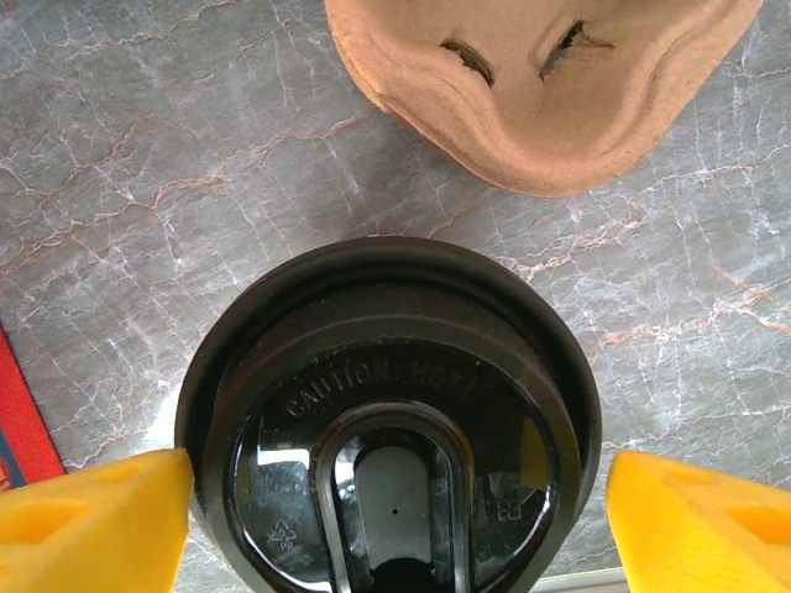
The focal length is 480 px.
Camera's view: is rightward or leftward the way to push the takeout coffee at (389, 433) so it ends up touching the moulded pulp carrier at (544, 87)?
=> rightward
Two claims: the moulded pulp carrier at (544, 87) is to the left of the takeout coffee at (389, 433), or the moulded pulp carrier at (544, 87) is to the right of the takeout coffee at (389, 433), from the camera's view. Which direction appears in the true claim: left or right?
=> right
